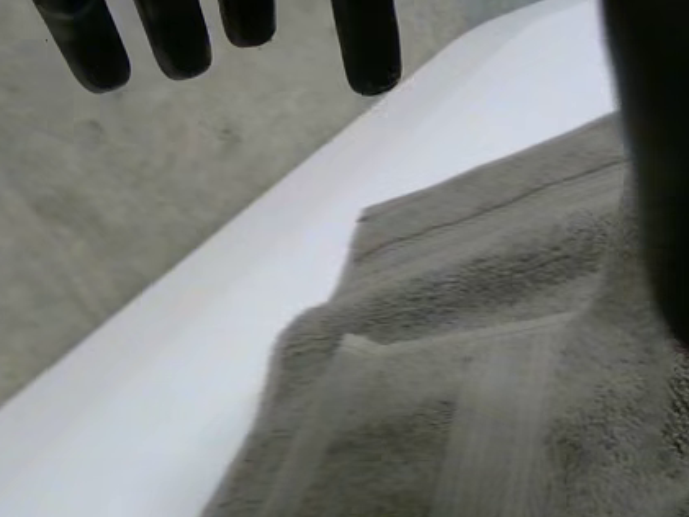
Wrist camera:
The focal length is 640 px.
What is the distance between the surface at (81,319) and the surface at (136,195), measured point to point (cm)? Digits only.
12.5
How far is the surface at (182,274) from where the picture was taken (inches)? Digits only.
23.6
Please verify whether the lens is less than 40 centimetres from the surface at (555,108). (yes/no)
no
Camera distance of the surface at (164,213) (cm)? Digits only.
63.1
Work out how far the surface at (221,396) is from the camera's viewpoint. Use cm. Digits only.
35.8
